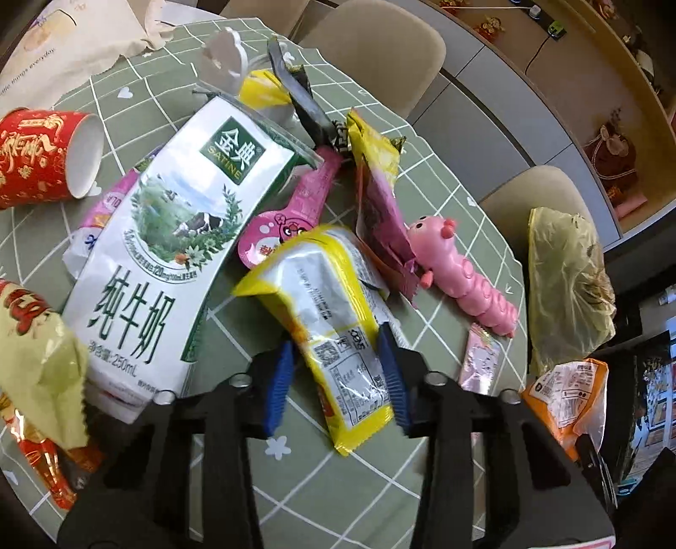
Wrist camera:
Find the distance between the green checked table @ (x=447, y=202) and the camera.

Its depth is about 24.1 centimetres.

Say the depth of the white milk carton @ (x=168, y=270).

8.5 centimetres from the camera.

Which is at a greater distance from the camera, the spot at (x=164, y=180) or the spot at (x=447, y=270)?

Farther: the spot at (x=447, y=270)

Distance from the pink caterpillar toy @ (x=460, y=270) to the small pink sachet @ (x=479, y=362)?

Close to 8.1 centimetres.

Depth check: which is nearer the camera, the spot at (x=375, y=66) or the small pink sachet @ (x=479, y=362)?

The small pink sachet @ (x=479, y=362), I think.

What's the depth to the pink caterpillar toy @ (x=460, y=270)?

The pink caterpillar toy @ (x=460, y=270) sits about 17.1 centimetres away.

